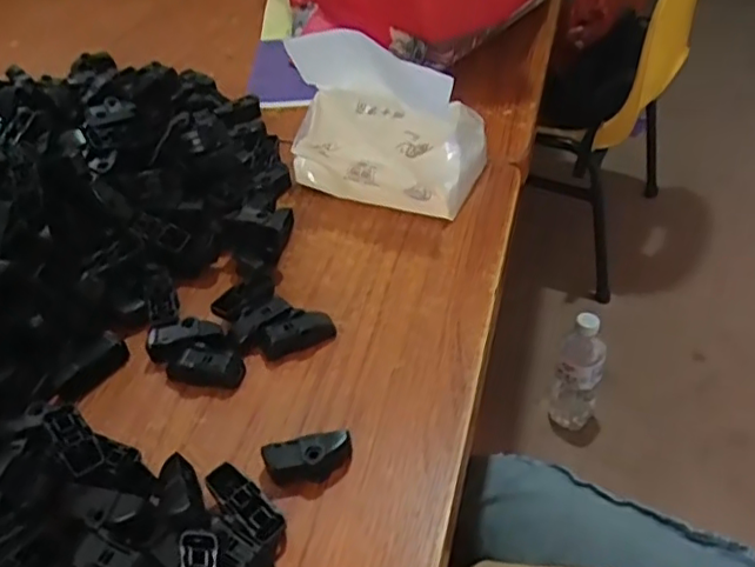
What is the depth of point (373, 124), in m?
0.48
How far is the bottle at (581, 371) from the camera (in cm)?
105.5
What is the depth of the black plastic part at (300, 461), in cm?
36.0
